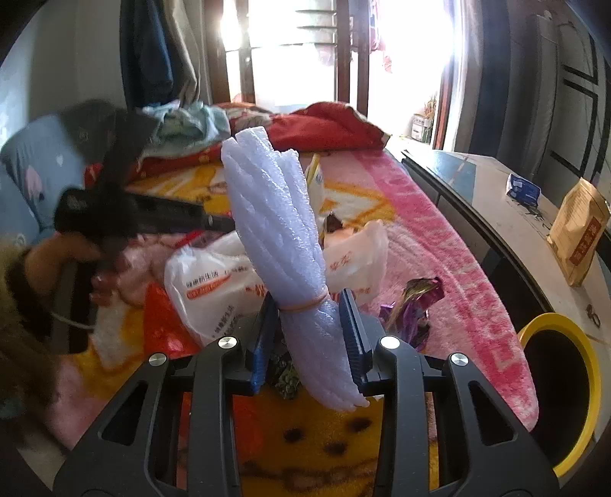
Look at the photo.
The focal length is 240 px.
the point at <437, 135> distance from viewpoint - 1607 millimeters
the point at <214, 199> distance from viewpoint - 345 millimeters
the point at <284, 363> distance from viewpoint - 147 millimeters
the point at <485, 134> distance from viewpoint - 1281 millimeters
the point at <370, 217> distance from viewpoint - 299 millimeters
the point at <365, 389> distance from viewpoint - 64 millimeters
